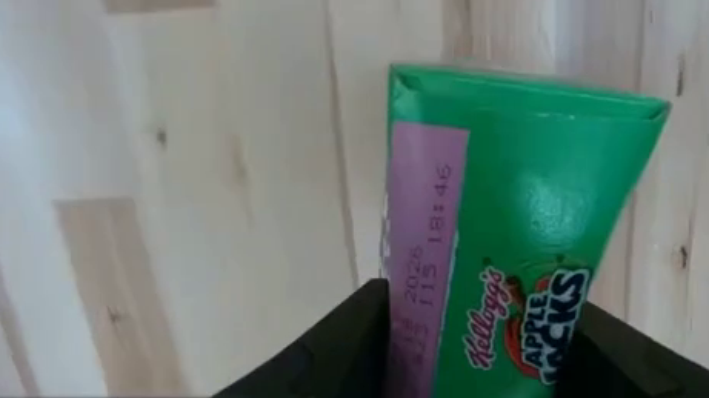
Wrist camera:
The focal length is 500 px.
Query: Guess how far the point at (196, 142) is from the lens.
Result: The depth of the point at (196, 142) is 217 millimeters.
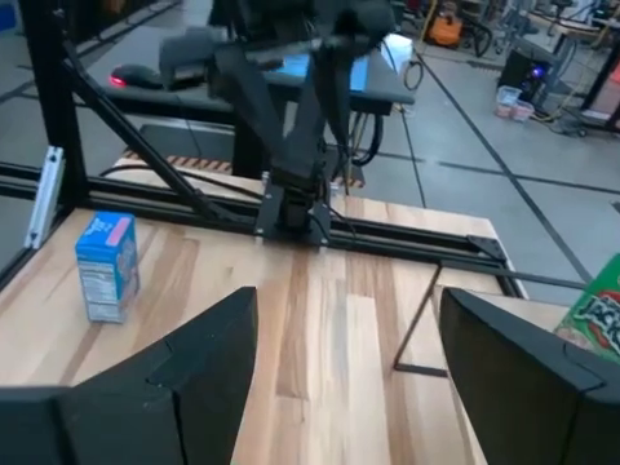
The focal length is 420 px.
Query: Guess how far the point at (187, 79) is from the lens.
Result: The depth of the point at (187, 79) is 292 millimeters.
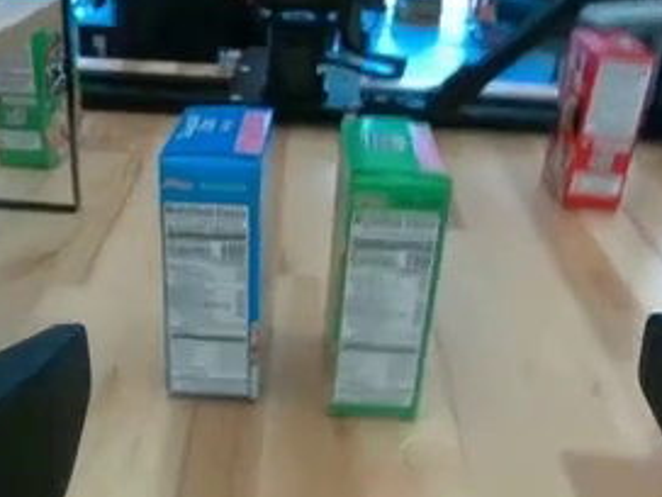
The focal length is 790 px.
Query: Guess how far the point at (247, 276) is from the lens.
Result: The depth of the point at (247, 276) is 357 millimeters.
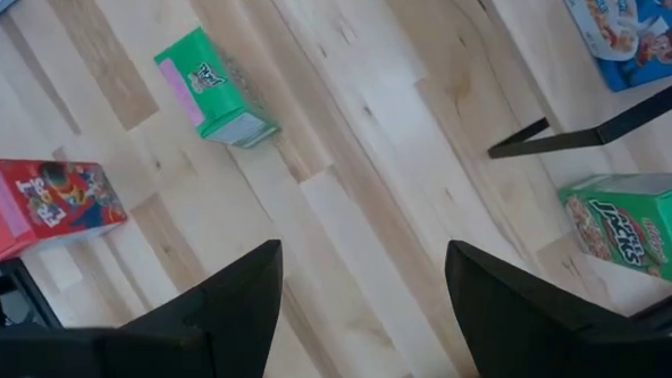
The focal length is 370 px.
Query: Guess how far the point at (414, 115) is from the lens.
Result: The depth of the point at (414, 115) is 383 millimeters.
